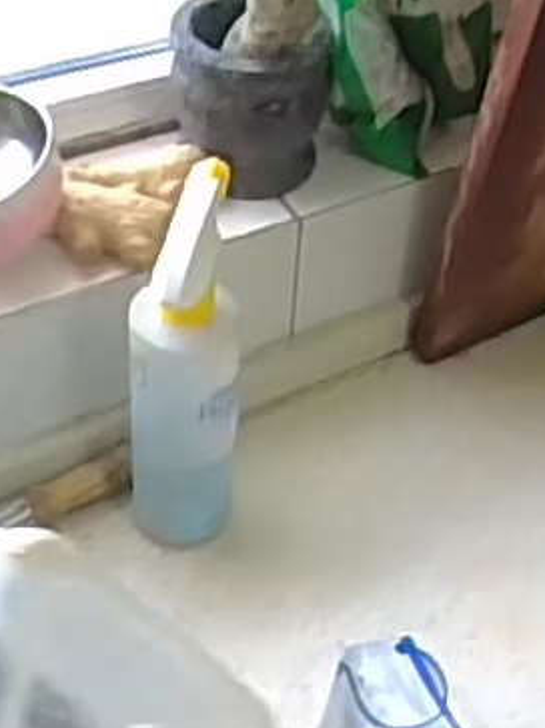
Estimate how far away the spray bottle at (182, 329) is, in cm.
75.6
